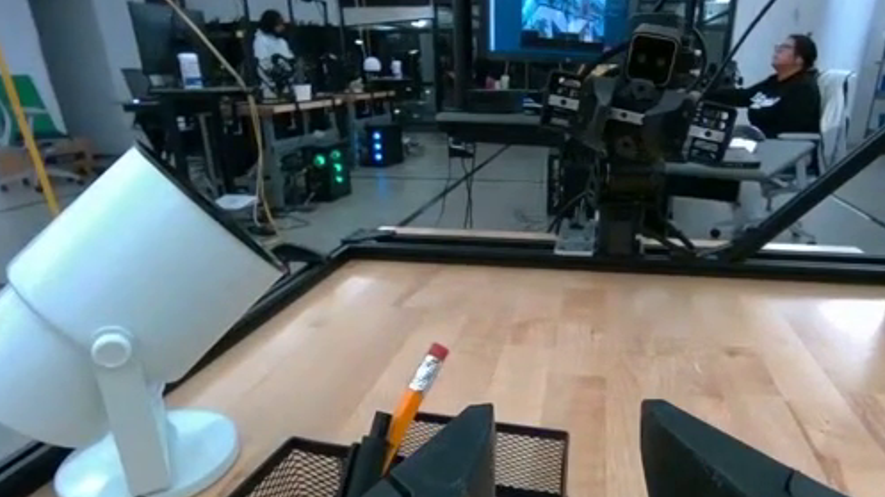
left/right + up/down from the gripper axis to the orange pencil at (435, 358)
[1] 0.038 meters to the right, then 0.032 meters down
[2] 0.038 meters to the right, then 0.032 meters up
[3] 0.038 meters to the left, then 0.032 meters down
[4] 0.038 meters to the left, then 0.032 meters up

3

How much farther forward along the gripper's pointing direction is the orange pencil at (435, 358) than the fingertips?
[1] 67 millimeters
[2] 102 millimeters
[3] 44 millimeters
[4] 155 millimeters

2

